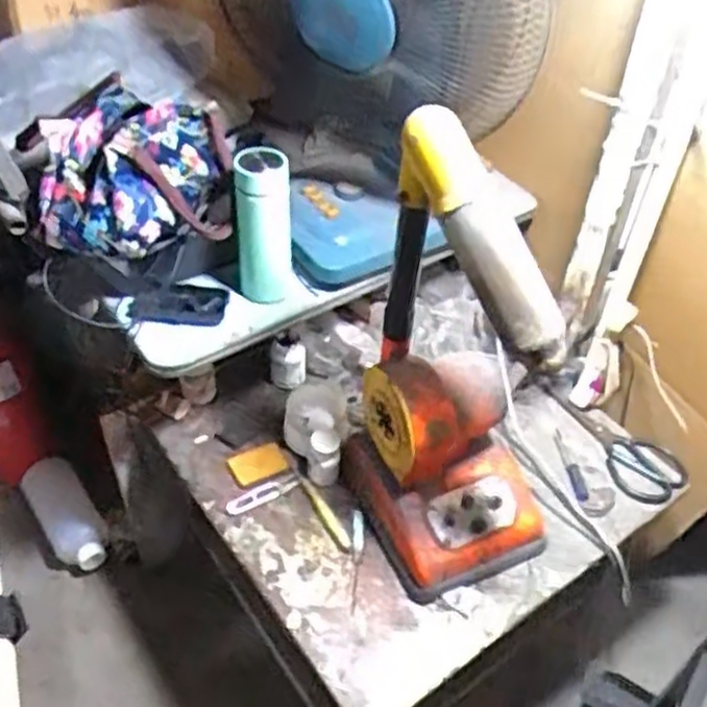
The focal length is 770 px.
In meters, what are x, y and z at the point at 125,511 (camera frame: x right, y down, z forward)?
(-0.384, 0.266, 1.318)

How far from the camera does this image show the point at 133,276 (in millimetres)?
971

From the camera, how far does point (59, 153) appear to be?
33.91 inches

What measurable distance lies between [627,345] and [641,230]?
20.2 cm

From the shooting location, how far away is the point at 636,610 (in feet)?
4.396

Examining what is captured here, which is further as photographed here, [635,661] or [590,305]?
[635,661]

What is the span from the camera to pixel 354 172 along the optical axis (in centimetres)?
113.7

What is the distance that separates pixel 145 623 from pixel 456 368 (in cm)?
73.7

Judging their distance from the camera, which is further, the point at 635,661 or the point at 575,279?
the point at 635,661

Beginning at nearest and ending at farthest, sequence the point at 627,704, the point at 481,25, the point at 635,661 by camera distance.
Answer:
1. the point at 481,25
2. the point at 627,704
3. the point at 635,661

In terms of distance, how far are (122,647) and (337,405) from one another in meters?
0.548

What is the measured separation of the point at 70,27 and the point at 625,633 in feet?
4.240

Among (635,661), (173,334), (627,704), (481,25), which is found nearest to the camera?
(481,25)

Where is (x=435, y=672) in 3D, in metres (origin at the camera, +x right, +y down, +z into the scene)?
(0.092, 0.356, 0.866)

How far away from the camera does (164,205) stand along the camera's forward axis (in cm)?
88.0

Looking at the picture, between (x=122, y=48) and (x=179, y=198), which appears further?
(x=122, y=48)

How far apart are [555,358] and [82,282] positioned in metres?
0.606

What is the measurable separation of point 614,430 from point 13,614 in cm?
91.9

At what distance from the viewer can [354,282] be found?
1010 mm

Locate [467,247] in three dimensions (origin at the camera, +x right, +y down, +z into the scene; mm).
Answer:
(102, -94, 681)

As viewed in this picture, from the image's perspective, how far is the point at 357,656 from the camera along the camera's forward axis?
2.875 feet

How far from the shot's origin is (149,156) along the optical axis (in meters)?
0.876

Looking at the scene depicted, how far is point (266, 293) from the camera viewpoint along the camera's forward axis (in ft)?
3.226
